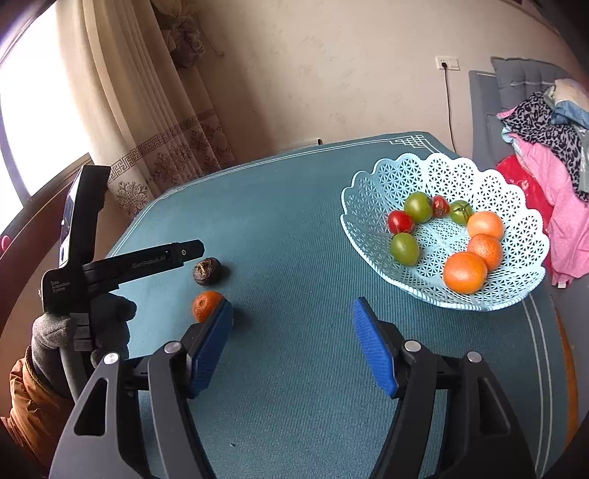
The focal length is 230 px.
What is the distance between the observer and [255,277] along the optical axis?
0.833 feet

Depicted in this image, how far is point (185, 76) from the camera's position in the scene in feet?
3.143

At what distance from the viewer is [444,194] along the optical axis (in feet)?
0.759

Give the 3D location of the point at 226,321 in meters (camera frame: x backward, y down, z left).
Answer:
(-0.106, 0.039, 0.033)

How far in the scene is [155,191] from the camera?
28.44 inches

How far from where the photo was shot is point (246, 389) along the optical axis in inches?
6.38

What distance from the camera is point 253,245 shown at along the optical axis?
11.63 inches

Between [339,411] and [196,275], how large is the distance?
0.218 meters

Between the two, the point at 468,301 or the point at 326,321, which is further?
the point at 326,321

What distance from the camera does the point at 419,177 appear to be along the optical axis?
0.796 feet

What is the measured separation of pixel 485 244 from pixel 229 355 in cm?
25.5

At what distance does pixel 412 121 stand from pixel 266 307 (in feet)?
4.810

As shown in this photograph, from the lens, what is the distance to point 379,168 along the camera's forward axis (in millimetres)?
241

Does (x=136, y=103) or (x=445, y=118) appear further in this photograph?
(x=445, y=118)

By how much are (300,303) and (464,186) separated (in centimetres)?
24.1

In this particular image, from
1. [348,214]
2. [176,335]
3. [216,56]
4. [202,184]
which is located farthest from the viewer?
[216,56]

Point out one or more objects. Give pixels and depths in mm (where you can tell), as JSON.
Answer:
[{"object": "light blue lattice basket", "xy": [515, 191]}, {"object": "orange", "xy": [205, 304], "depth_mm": 204}, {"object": "curtain", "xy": [148, 121], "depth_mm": 626}, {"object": "brown fruit", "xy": [207, 271], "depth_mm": 255}]

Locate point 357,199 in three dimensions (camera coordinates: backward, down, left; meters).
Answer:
(-0.223, -0.044, -0.067)
